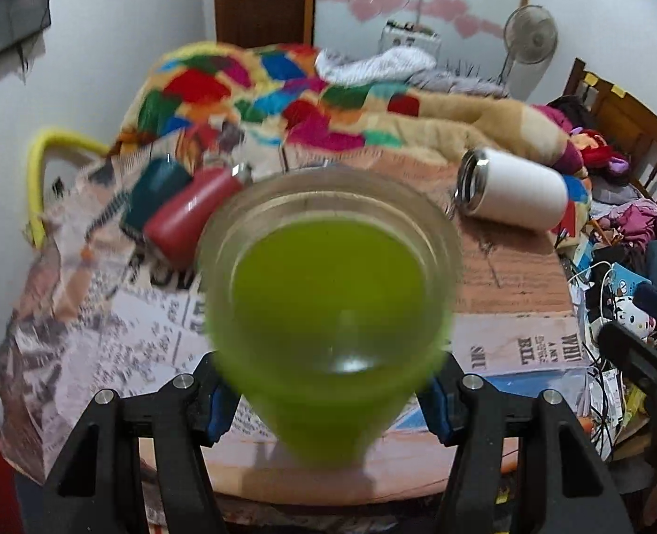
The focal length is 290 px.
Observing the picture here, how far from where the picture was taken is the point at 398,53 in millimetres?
785

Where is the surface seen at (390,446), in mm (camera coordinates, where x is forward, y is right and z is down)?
(188, 48, 139)

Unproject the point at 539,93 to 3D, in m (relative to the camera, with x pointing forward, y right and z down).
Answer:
(1.257, 1.406, -1.124)

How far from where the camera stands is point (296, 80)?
0.742 m

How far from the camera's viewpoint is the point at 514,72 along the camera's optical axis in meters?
1.461

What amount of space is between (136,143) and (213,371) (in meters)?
0.798

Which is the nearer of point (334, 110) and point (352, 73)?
point (334, 110)

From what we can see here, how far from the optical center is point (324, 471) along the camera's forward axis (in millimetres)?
176

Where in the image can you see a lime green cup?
(328, 306)

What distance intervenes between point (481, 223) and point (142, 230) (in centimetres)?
37.5

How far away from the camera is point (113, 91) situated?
1.023 metres

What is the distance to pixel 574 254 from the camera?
543mm

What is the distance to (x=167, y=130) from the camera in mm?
519

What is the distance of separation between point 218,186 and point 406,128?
1.627 feet

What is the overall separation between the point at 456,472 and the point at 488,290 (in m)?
0.259

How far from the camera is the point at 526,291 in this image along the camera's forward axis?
10.47 inches

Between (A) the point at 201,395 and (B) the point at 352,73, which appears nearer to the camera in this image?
(A) the point at 201,395

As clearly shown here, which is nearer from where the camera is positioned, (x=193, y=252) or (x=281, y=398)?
(x=281, y=398)
